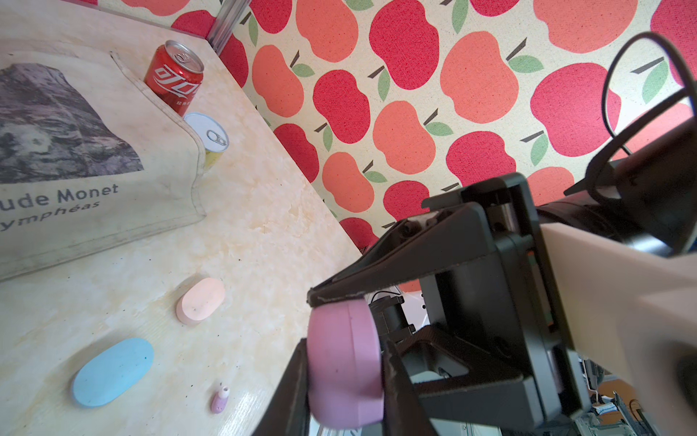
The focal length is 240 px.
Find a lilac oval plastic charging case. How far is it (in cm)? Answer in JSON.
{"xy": [345, 362], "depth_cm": 8.1}
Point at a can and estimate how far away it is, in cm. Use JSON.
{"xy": [175, 70], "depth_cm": 36.0}
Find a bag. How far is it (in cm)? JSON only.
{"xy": [102, 156], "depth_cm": 26.0}
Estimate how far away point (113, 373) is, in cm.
22.7
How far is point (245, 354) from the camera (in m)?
0.35
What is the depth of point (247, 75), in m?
0.73
